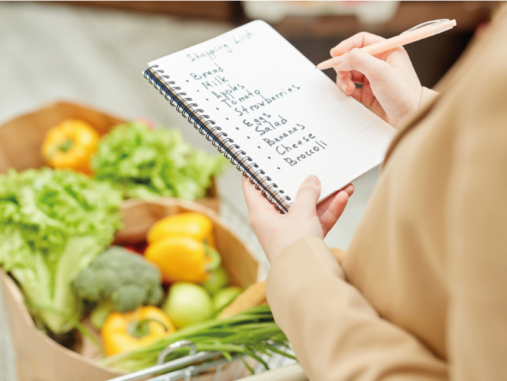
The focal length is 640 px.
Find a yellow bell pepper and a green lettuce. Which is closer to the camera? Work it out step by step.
Yellow bell pepper: at (134, 329), depth ≈ 76.5 cm
Green lettuce: at (153, 163), depth ≈ 94.4 cm
Compare the depths: 76.5 < 94.4
Closer to the camera: yellow bell pepper
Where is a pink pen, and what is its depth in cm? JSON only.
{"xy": [400, 40], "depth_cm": 58.1}
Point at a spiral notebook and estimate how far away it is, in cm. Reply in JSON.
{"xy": [271, 112], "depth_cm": 57.5}
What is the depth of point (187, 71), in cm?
56.9
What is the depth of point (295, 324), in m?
0.450
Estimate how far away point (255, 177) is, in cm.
53.9
